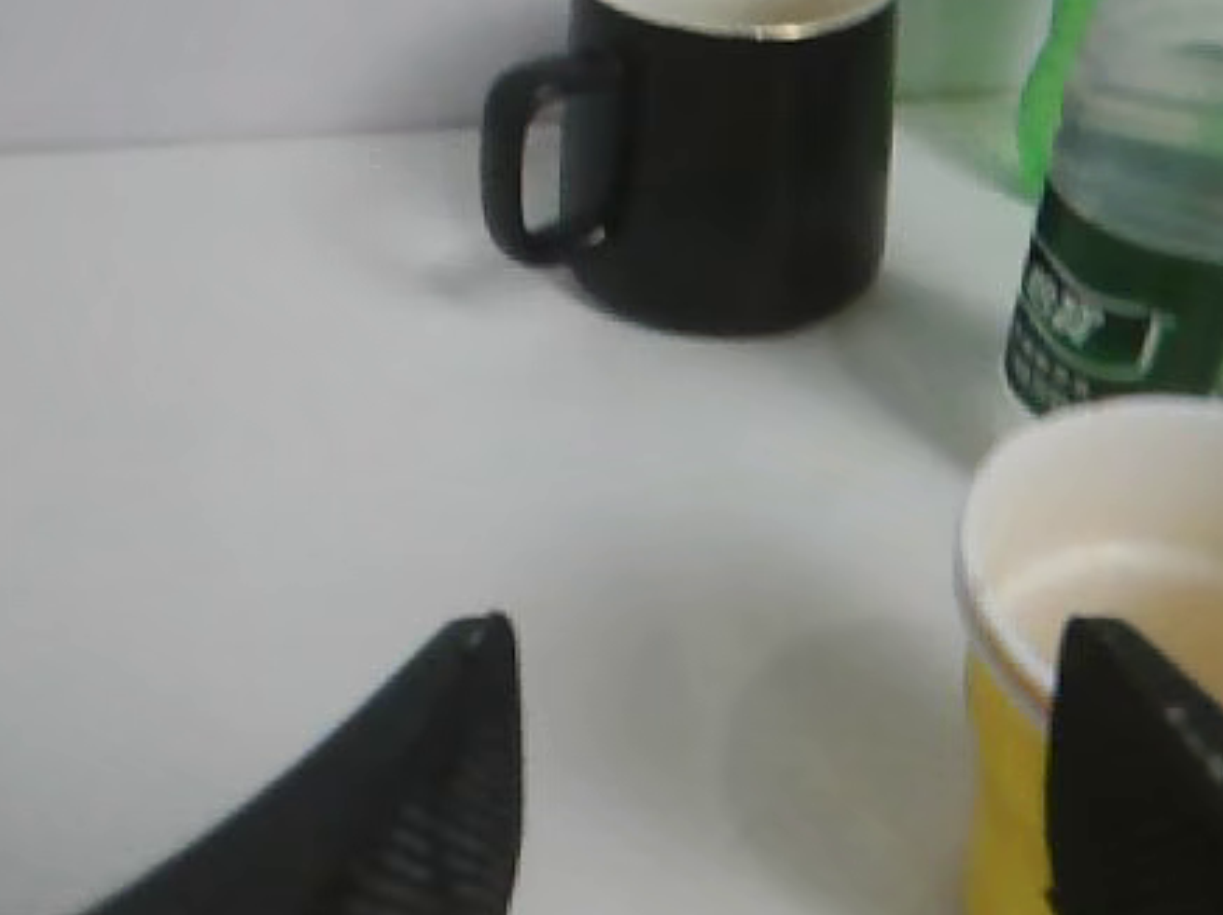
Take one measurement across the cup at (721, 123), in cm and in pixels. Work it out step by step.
Real size ≈ 10.5 cm
Edges: (485, 107), (890, 135)
Size in pixels = √((890 - 485)² + (135 - 107)²) = 406 px
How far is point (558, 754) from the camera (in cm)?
24.6
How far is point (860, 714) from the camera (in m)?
0.258
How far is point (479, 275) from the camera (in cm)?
37.7
